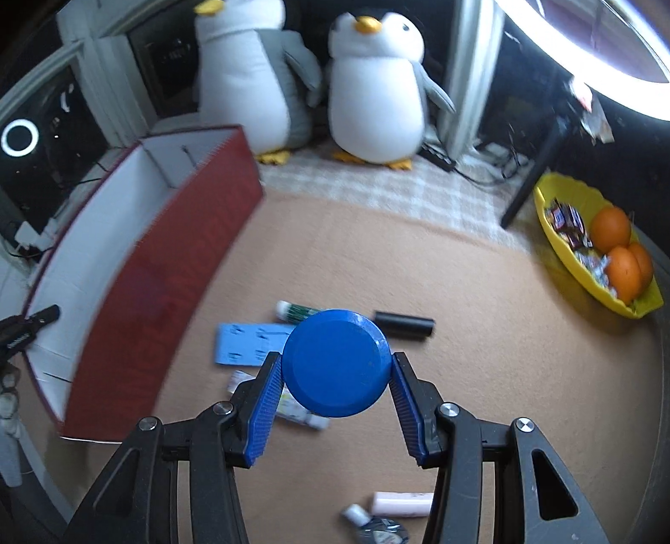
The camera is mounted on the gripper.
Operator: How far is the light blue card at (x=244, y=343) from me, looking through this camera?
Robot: 20.7cm
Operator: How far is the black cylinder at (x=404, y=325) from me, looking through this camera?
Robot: 20.3cm
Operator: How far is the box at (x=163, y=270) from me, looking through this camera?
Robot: 17.7cm
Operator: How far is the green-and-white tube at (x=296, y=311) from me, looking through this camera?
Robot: 21.2cm
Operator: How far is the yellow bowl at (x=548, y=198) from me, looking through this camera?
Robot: 26.2cm
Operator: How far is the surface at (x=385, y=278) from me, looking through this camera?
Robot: 24.1cm
